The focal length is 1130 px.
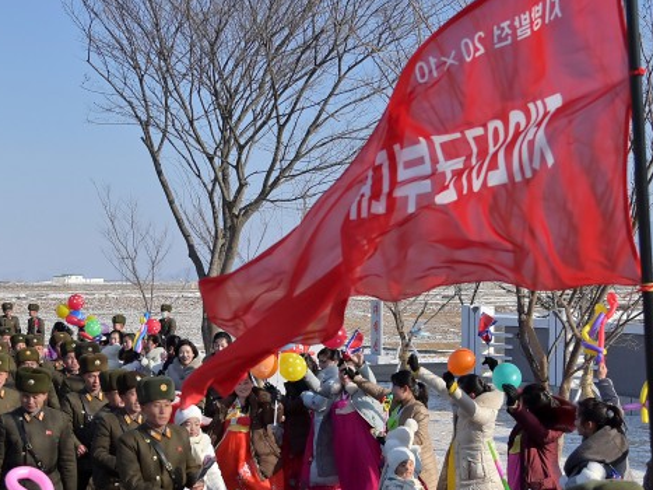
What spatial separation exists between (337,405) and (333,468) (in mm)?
732

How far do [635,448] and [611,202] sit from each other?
1274cm

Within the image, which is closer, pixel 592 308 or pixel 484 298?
pixel 592 308

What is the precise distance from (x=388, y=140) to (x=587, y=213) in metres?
1.11

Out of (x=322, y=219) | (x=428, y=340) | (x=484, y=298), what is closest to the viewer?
(x=322, y=219)

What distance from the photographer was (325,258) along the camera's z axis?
4.99 m

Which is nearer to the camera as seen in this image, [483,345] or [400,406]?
[400,406]

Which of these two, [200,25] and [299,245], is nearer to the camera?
[299,245]

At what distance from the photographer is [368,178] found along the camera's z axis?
16.1 feet

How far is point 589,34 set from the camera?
13.4 feet

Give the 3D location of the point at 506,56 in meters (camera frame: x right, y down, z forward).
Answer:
(0.68, -0.71, 4.39)

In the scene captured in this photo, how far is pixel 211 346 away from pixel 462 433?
28.1 ft

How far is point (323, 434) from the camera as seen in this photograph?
35.0 ft

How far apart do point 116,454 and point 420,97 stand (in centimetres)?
392

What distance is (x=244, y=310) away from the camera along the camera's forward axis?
522cm

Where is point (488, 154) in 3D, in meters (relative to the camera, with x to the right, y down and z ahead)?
(0.62, -0.34, 4.40)

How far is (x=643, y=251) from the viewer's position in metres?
3.45

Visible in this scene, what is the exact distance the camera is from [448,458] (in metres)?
8.86

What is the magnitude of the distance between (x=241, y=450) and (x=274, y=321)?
219 inches

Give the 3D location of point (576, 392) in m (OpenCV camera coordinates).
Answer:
(4.63, 2.74, 21.00)

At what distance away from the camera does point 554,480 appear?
25.5ft

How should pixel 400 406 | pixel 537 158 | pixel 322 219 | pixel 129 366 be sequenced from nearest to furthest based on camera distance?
1. pixel 537 158
2. pixel 322 219
3. pixel 400 406
4. pixel 129 366

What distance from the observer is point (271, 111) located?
52.9 feet
